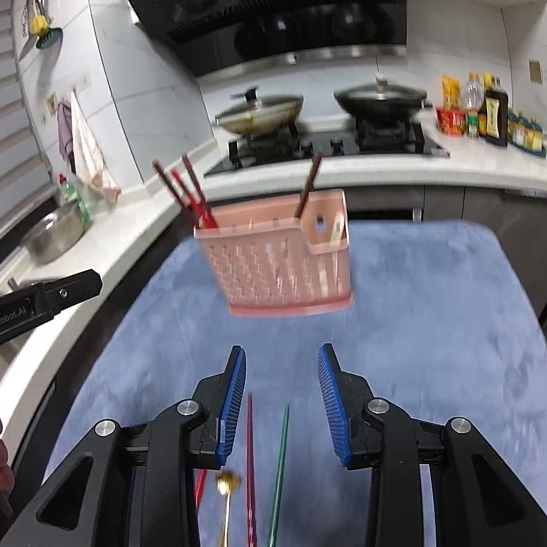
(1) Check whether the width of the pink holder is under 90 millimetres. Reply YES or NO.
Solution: NO
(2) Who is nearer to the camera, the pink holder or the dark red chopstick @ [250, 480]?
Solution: The dark red chopstick is nearer.
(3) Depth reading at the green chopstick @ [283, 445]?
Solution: About 259 millimetres.
